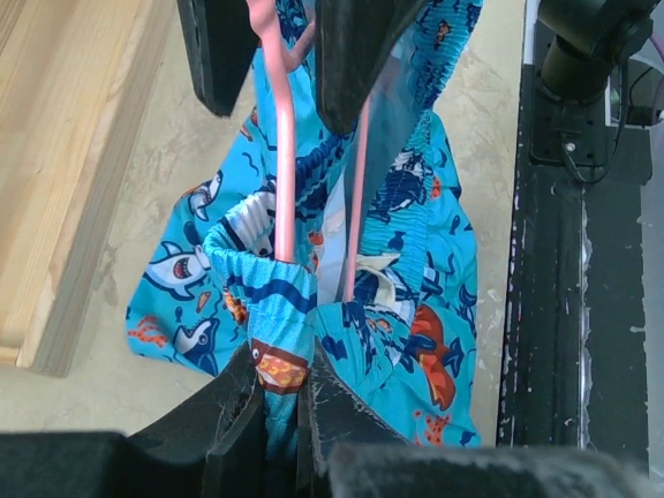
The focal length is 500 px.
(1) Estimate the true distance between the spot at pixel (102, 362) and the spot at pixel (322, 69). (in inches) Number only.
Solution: 16.7
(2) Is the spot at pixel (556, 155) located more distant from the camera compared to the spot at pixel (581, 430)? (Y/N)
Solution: Y.
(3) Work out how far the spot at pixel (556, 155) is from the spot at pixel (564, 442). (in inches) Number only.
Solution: 10.6
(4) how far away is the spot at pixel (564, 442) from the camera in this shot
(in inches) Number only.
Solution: 15.5
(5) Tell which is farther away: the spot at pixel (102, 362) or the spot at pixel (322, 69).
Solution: spot at pixel (102, 362)
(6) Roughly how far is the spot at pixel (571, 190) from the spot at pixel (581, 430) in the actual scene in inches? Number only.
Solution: 8.7
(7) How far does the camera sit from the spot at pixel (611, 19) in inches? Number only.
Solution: 16.2
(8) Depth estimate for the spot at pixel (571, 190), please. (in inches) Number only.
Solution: 19.1
